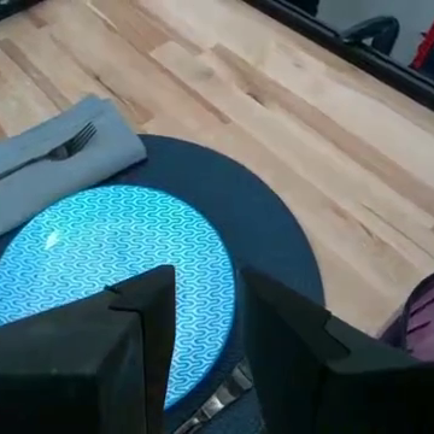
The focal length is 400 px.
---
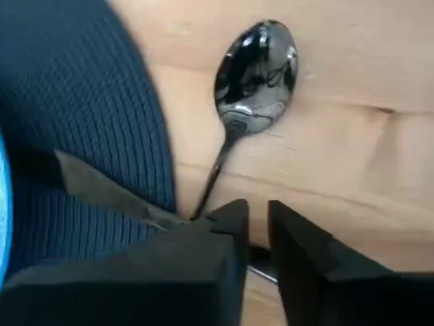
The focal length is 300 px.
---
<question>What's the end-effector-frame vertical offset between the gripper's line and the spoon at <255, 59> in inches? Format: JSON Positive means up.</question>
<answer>{"up_in": 2.1}</answer>
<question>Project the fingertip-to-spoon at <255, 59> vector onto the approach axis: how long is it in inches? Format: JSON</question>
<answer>{"estimate_in": 2.2}</answer>
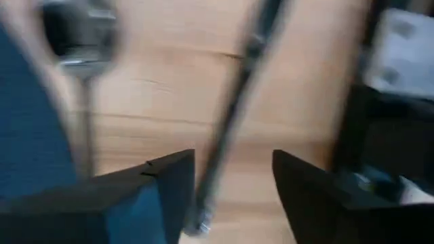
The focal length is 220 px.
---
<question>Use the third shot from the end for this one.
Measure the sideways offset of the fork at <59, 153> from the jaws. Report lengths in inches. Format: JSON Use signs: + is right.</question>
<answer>{"right_in": -5.5}</answer>
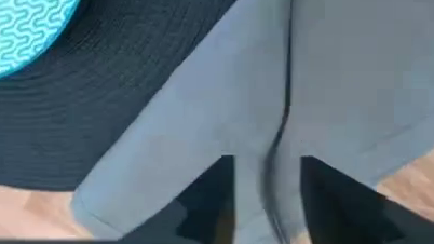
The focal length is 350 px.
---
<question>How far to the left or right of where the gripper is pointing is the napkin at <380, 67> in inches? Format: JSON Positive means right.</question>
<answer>{"right_in": 2.2}</answer>
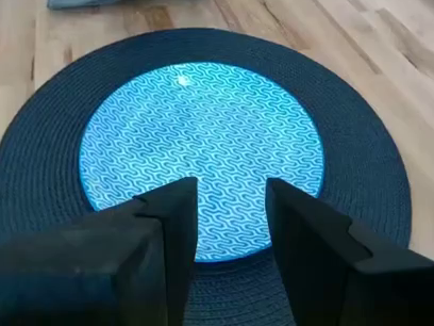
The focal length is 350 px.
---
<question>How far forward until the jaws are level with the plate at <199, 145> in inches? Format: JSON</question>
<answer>{"estimate_in": 7.8}</answer>
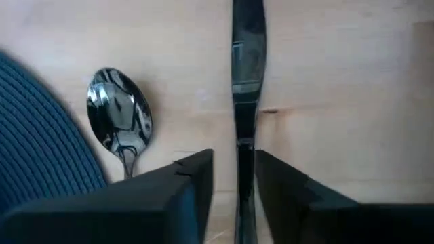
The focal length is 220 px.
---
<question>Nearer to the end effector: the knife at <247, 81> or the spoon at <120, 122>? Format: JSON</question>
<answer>{"estimate": "knife"}</answer>
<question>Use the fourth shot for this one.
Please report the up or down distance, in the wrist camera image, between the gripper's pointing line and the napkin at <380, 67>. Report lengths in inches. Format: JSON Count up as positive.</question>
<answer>{"up_in": 0.8}</answer>
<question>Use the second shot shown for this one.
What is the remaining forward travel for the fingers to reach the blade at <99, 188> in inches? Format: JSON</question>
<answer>{"estimate_in": 2.0}</answer>
